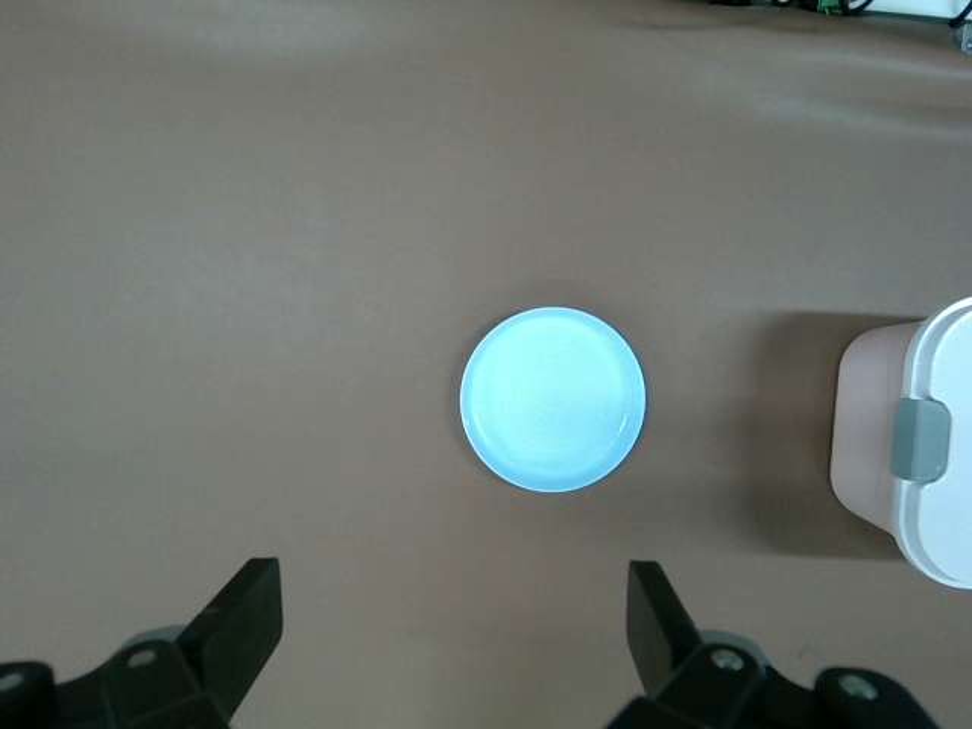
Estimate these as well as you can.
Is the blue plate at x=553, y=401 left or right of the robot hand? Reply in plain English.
I'm going with right.

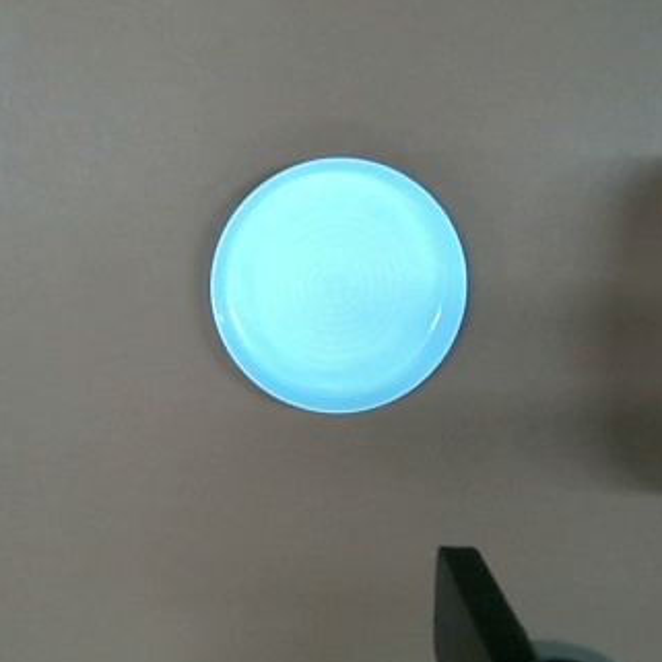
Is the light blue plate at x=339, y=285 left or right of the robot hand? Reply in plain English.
I'm going with right.

